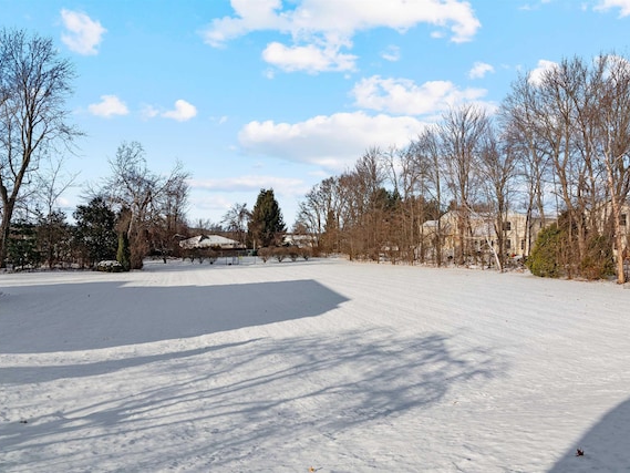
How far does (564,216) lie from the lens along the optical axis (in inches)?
882

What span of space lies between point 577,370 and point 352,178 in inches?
1676

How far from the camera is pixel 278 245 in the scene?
6002cm

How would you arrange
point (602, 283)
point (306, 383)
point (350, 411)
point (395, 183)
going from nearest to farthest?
point (350, 411)
point (306, 383)
point (602, 283)
point (395, 183)

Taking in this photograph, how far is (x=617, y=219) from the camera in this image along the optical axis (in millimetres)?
19726

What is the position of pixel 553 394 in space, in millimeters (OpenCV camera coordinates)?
(2719, 1808, 5370)

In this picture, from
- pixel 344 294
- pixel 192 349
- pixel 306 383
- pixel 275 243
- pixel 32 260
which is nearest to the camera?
pixel 306 383

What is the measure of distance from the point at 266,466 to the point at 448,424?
1.88m

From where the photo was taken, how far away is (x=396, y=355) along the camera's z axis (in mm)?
7370

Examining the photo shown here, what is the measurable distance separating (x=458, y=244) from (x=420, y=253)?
3113mm

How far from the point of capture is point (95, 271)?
91.1 feet

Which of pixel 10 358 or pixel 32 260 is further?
pixel 32 260

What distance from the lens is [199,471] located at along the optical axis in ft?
11.2

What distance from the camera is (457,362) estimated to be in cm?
695

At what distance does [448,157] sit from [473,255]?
7790mm

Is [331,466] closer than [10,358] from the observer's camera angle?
Yes

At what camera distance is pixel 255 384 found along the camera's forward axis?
575 centimetres

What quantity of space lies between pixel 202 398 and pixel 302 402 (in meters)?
1.10

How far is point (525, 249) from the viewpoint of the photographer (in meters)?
34.2

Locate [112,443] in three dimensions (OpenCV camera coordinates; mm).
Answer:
(-1652, 1689, 3873)

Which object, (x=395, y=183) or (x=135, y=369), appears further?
(x=395, y=183)

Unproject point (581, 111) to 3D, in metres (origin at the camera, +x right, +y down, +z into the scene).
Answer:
(12.60, -5.90, 22.18)

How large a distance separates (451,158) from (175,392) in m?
32.6
